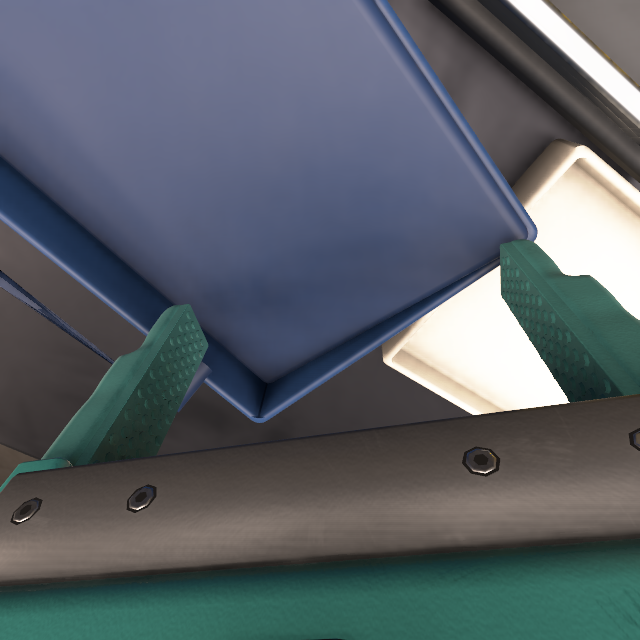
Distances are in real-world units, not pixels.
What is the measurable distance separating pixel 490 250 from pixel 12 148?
17.5 centimetres

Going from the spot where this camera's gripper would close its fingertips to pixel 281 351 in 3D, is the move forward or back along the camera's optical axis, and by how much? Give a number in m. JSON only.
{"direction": "forward", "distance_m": 0.039}

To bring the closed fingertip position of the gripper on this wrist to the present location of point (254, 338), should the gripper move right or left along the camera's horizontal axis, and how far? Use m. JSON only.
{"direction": "left", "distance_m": 0.037}

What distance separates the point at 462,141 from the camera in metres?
0.124

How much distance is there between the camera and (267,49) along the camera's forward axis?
11.9cm

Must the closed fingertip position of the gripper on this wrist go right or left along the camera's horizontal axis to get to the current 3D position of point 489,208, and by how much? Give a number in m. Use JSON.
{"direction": "right", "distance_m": 0.046}

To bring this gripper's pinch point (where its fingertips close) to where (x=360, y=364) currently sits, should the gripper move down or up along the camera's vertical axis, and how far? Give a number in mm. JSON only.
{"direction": "down", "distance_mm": 32}

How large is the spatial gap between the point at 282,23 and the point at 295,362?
127 mm

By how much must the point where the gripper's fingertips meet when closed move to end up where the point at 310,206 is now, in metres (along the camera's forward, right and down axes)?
(-0.007, -0.011, -0.031)

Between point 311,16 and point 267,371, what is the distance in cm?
14.0

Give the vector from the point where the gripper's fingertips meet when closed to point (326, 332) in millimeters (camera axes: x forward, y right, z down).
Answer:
(26, -5, 13)

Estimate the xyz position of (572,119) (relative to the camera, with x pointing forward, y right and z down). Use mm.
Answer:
(158, 95, -75)

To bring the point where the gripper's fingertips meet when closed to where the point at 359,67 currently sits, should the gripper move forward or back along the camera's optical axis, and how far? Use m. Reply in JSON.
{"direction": "back", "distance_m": 0.035}

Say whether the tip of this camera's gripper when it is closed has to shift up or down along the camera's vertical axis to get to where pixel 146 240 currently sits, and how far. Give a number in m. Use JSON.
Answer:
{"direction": "up", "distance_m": 0.024}

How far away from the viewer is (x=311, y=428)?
26.2 cm

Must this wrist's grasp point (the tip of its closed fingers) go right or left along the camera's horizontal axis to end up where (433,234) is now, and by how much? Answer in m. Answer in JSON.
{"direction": "right", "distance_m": 0.031}

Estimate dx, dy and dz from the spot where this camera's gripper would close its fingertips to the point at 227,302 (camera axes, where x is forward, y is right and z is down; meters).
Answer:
(0.027, -0.047, 0.000)

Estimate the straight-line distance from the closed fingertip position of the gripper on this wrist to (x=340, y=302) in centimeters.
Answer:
1.5

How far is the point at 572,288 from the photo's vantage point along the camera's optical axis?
4.15 inches

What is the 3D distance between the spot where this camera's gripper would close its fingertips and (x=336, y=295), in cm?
1.4
